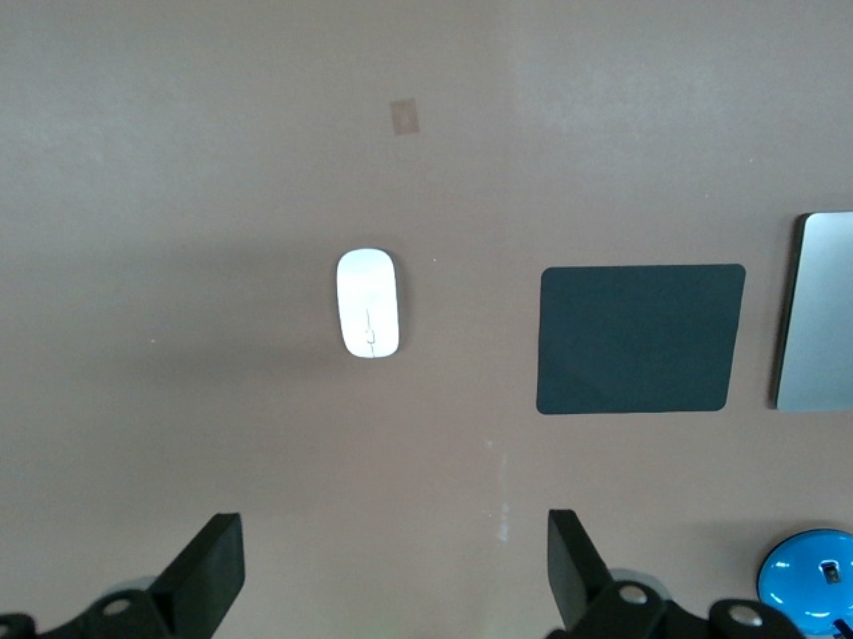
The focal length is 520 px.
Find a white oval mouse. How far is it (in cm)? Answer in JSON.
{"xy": [365, 269], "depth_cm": 50.7}
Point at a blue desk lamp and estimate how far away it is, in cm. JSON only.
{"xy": [807, 573], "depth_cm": 59.6}
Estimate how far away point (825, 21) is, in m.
0.45
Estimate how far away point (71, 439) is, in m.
0.57
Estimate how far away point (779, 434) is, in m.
0.57
